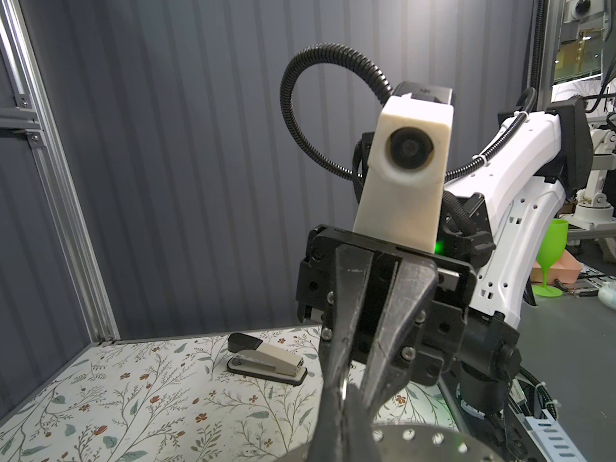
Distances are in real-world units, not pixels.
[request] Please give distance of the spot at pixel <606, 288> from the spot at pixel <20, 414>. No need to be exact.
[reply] My estimate is 117 centimetres.
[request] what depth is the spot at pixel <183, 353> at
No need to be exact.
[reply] Roughly 64 centimetres from the viewpoint.
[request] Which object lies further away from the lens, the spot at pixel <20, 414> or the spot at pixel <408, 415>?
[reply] The spot at pixel <20, 414> is further away.
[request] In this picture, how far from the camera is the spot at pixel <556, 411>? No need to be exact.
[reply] It's about 39 centimetres away.
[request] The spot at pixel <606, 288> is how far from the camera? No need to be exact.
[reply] I'd say 60 centimetres.
